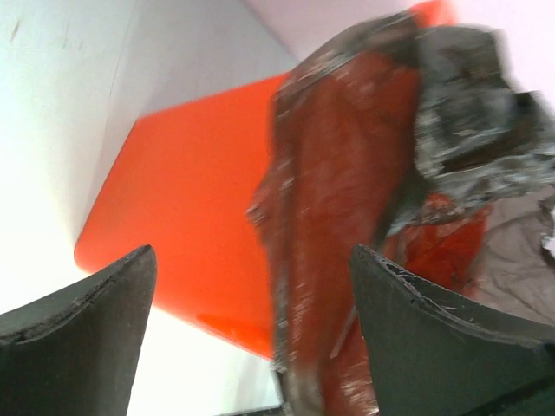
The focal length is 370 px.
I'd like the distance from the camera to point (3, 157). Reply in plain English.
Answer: From where the picture was taken, point (3, 157) is about 0.37 meters away.
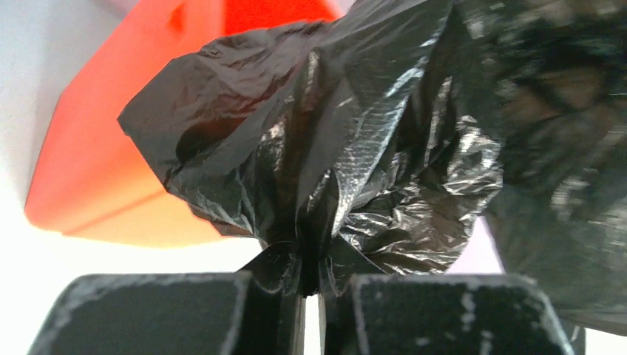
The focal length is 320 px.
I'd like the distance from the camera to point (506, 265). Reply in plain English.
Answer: From where the picture was taken, point (506, 265) is about 0.29 meters away.
